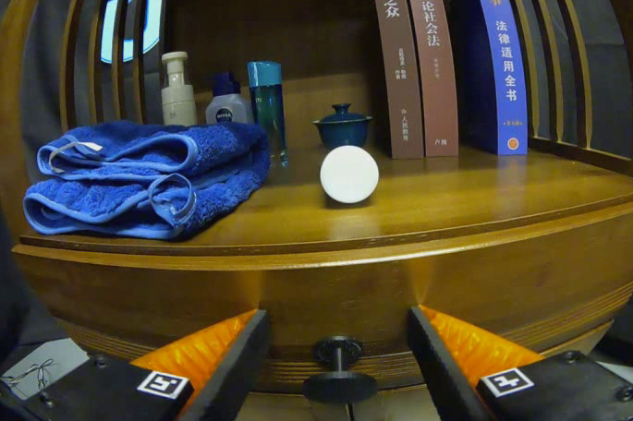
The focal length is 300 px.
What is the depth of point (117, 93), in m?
0.299
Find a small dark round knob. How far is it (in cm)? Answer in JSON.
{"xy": [338, 354], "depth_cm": 12.4}
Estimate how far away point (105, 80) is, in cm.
27.4
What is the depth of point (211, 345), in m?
0.095
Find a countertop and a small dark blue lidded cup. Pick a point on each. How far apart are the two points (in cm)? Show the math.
Countertop: pixel (480, 199), depth: about 17.7 cm
Small dark blue lidded cup: pixel (342, 126), depth: about 35.3 cm
Gap in the image plane: about 12.7 cm
Depth gap = 35.3 - 17.7 = 17.6 cm
Total distance = sqrt(gap in the image plane^2 + depth gap^2) = sqrt(12.7^2 + 17.6^2) = 21.7 cm
